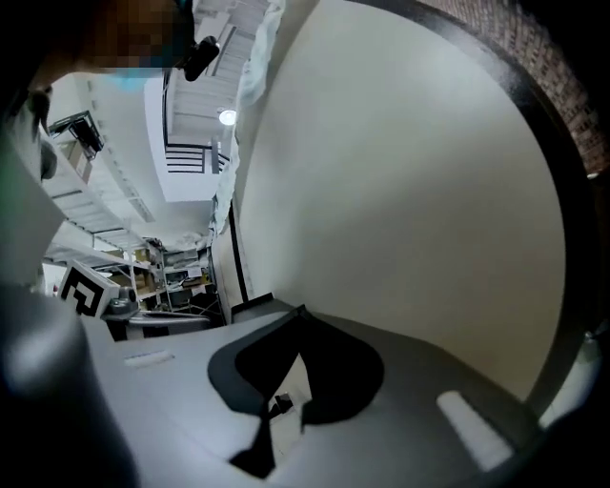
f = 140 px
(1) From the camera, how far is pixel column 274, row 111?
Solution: It's 7.1 inches away.
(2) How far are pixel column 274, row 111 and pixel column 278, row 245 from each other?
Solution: ~9.0 inches
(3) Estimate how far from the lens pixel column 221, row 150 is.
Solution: About 123.0 inches.
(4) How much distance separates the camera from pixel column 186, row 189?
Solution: I'd say 81.1 inches.
